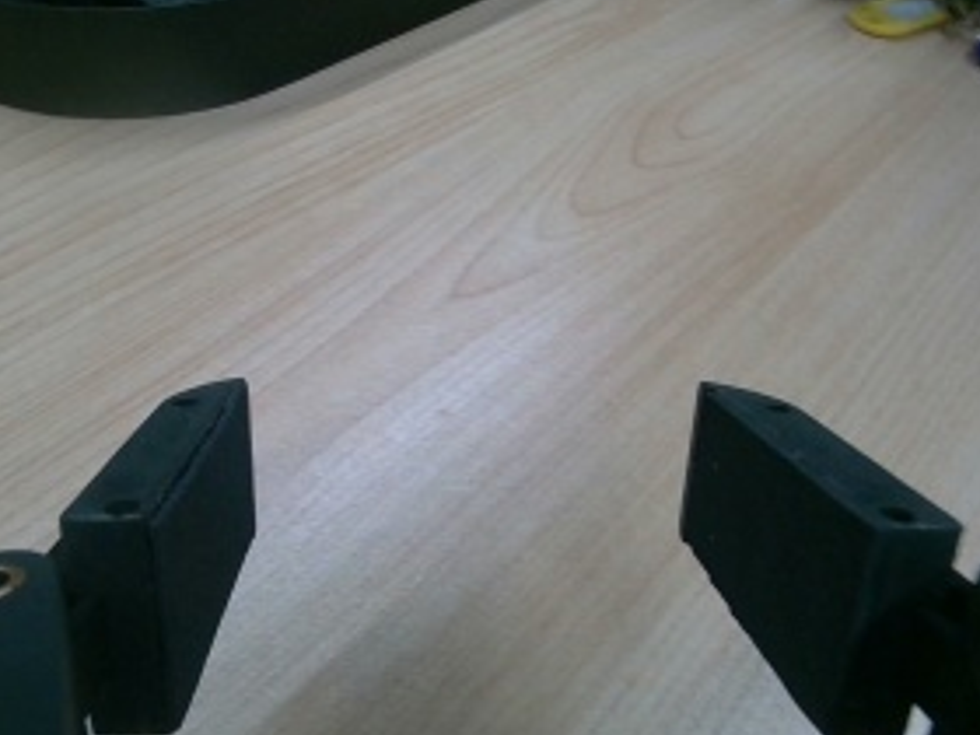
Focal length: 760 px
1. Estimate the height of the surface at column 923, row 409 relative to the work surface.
approx. 0.0 cm
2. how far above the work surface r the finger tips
approx. 3.2 cm
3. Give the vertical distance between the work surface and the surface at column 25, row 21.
approx. 2.7 cm
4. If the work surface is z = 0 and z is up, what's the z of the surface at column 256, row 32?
approx. 1.8 cm
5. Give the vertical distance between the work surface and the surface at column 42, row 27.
approx. 2.6 cm
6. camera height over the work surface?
approx. 12.6 cm
